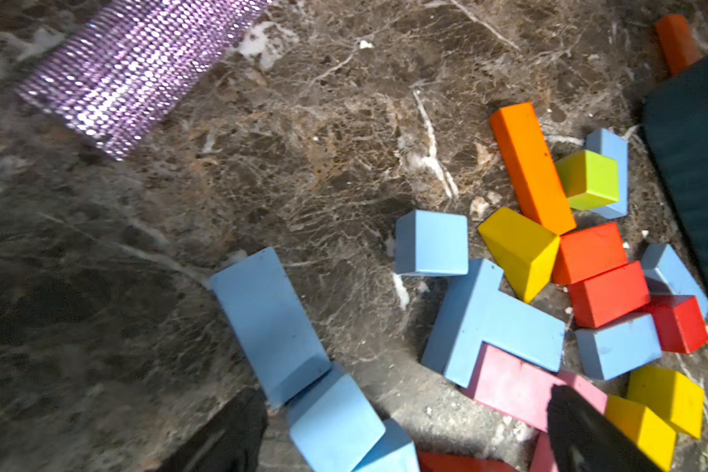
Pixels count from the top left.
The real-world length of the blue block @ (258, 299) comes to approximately 6 cm.
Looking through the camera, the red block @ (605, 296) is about 22 cm away.
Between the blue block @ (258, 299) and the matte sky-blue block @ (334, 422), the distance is 6 cm.
